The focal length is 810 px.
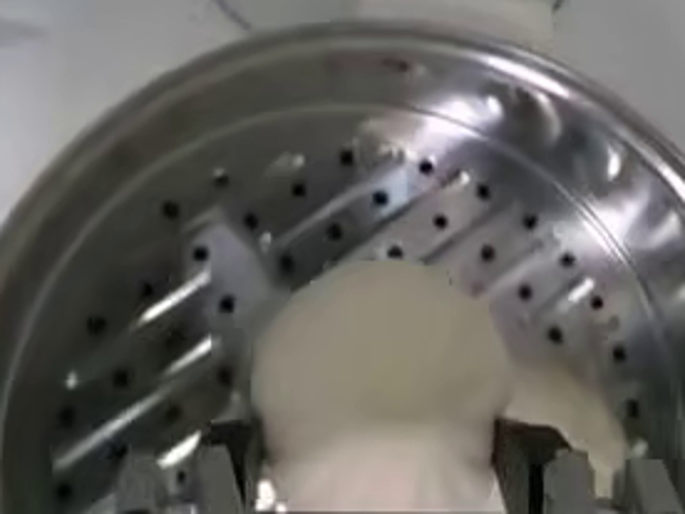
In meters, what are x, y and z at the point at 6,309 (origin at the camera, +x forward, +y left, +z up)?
(0.271, 0.113, -0.017)

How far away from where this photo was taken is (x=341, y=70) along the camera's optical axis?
0.308 metres

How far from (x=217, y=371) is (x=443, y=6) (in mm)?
170

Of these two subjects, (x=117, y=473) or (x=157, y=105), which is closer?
(x=157, y=105)

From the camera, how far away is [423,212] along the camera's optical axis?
1.157 ft

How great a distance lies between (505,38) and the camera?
318 mm

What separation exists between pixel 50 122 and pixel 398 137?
24.6cm

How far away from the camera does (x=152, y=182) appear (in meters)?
0.332

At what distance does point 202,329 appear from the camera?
1.077ft

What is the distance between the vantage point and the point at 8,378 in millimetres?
293

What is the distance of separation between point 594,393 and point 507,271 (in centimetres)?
6.2

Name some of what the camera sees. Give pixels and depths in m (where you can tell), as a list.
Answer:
- round off-white baozi (380, 368)
- steamer (33, 405): 0.307 m

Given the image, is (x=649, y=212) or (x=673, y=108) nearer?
(x=649, y=212)

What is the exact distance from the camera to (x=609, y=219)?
345mm

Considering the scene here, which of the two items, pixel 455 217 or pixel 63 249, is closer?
pixel 63 249

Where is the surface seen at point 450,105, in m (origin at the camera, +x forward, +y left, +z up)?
(0.331, -0.044, 0.062)

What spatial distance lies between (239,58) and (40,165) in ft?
0.818

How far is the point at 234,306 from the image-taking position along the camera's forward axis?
13.09 inches
